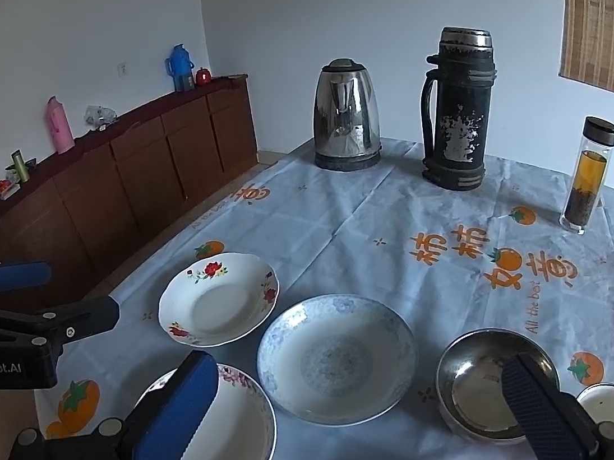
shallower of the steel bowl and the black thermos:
the steel bowl
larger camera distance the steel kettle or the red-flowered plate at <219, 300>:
the steel kettle
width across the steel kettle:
14.8 cm
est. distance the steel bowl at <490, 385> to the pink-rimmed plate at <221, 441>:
29.0 cm
